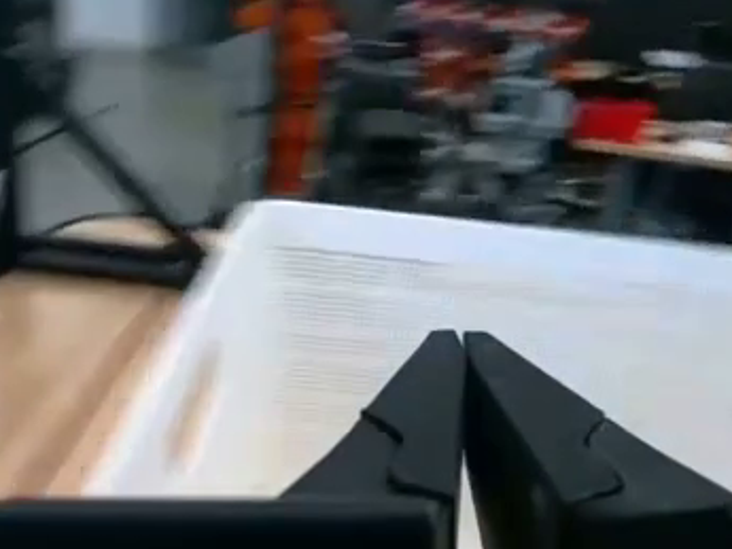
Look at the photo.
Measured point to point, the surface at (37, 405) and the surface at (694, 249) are 19 inches apart.
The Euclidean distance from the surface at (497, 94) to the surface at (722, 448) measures 74 inches.
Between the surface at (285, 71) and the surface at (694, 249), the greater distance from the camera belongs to the surface at (285, 71).
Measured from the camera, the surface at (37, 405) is 22 inches away.
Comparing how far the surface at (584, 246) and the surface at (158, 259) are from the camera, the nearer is the surface at (584, 246).
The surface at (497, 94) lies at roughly 85 inches from the camera.
